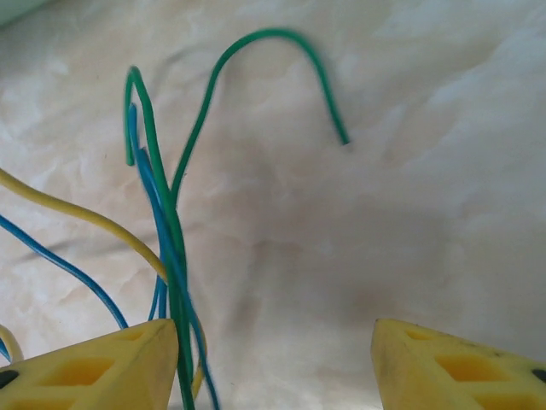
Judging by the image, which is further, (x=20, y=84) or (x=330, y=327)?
(x=20, y=84)

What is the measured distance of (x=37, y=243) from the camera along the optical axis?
17.3 cm

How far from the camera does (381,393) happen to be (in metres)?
0.09

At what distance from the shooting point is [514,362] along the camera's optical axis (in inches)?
2.61

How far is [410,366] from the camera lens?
6.9 centimetres

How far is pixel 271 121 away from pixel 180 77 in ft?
0.16

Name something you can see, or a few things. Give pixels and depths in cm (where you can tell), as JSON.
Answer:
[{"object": "table", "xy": [409, 171], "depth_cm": 11.1}, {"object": "green cable", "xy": [266, 35]}]

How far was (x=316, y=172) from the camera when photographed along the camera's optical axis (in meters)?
0.12

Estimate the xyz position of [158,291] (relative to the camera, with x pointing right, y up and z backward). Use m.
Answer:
(-0.050, -0.036, -0.144)

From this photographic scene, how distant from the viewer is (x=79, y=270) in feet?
0.53

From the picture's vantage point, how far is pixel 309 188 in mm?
123

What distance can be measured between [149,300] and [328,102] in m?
0.11

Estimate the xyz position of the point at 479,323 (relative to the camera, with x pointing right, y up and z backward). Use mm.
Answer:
(63, -35, -101)

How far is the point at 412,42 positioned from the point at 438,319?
92 mm

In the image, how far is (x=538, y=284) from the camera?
0.10 meters

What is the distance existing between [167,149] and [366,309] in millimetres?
104

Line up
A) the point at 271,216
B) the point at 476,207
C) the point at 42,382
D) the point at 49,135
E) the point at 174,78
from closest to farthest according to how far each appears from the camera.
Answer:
the point at 42,382 < the point at 476,207 < the point at 271,216 < the point at 174,78 < the point at 49,135

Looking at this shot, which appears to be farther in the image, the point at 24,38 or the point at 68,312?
the point at 24,38
